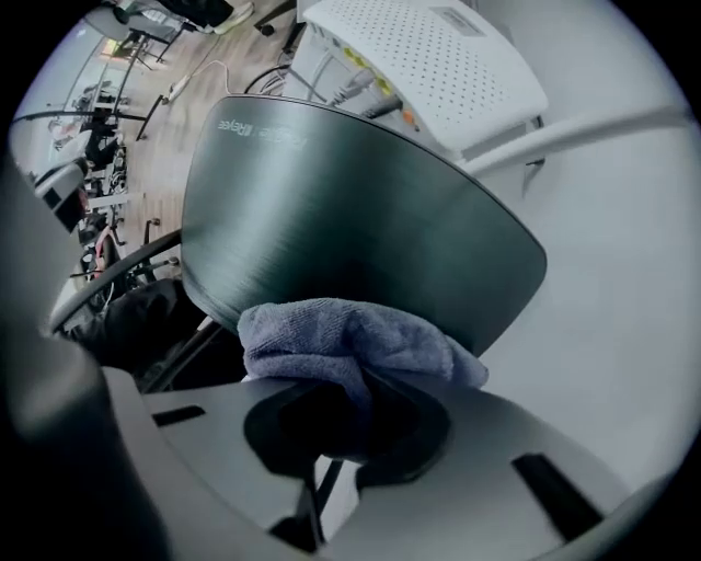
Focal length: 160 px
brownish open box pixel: Not in frame.
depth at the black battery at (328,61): Not in the image.
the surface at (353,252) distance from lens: 8 centimetres.
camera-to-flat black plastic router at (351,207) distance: 7 centimetres.
